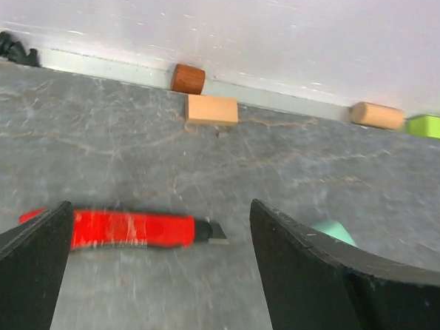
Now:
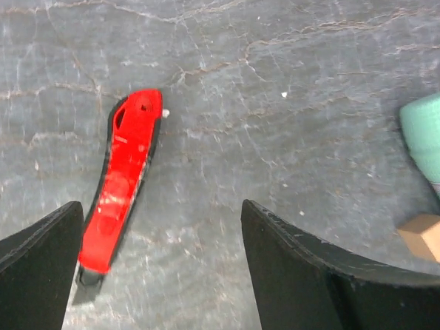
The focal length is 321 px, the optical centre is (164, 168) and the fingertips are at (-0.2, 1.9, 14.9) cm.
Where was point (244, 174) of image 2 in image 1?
[173, 295]
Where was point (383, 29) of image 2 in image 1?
[283, 166]
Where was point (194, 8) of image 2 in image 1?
[129, 143]
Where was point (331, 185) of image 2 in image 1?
[251, 303]
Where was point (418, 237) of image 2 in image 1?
out of view
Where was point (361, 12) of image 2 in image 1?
[266, 152]
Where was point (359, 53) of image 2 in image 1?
[267, 185]
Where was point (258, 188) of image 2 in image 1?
[186, 308]
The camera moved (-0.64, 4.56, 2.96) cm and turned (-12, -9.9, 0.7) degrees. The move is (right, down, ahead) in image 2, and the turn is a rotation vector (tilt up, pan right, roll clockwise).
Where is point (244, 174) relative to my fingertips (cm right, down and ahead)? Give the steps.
In image 1: (173, 295)
Lens distortion: small
Corrected for the turn = (173, 295) rotated by (12, 9.9, -0.7) degrees = (228, 223)
Shift in y = 223 - 174 = 49 px
Pixels from centre = 223 - 168 = 55 px
Depth = (focal length * move down - pixels from centre * move ahead) / shift = (321 * 4.56 - 55 * 2.96) / 49 = (1463.76 - 162.8) / 49 = 1300.96 / 49 = 26.6 cm
Right of the camera = (x - centre x) * depth / focal length = (244 - 164) * 26.6 / 321 = 6.6 cm
Down from the camera = (y - centre y) * depth / focal length = (174 - 168) * 26.6 / 321 = 0.5 cm
From the fingertips = (right, down, depth) - fingertips = (6.6, 0.5, 26.6) - (-0.2, 1.9, 14.9) = (6.8, -1.4, 11.7) cm
Is that point where the fingertips would close? no
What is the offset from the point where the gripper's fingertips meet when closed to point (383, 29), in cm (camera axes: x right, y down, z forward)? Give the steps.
In image 1: (283, 166)
Lens distortion: small
Corrected for the turn = (283, 166) rotated by (12, 9.9, -0.7) degrees = (355, 92)
Shift in y = 92 - 29 = 63 px
Pixels from centre = 92 - 168 = -76 px
Depth = (focal length * move down - pixels from centre * move ahead) / shift = (321 * 4.56 - (-76) * 2.96) / 63 = (1463.76 - (-224.96)) / 63 = 1688.72 / 63 = 26.8 cm
Right of the camera ~ 18.5 cm
Down from the camera ~ -11.7 cm
From the fingertips = (right, down, depth) - fingertips = (18.5, -11.7, 26.8) - (-0.2, 1.9, 14.9) = (18.7, -13.6, 11.9) cm
Is that point where the fingertips would close? no
